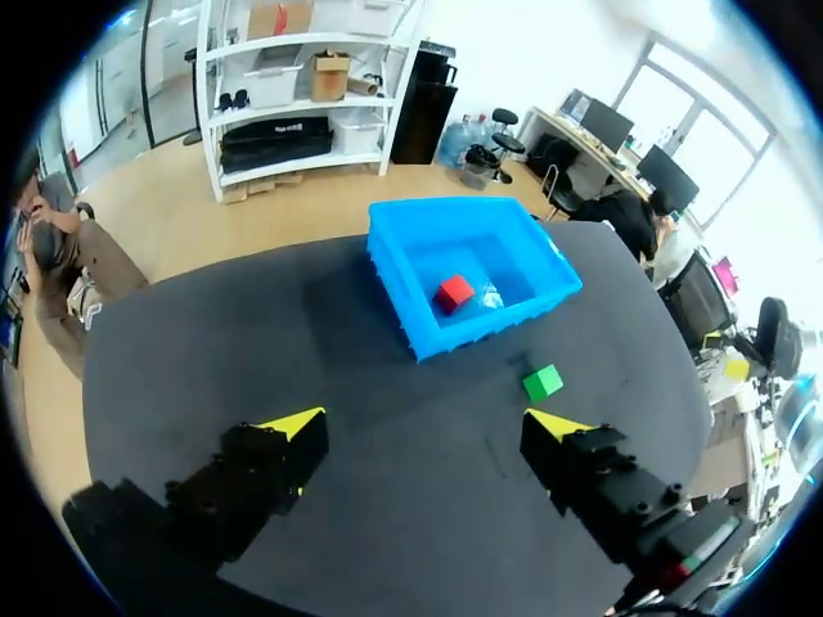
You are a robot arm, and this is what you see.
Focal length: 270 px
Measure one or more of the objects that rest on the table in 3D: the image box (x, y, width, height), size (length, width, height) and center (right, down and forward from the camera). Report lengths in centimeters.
green cube: [523, 365, 40, 37], [3.1, 2.9, 3.0], [14.4, 8.5, 26.9] cm

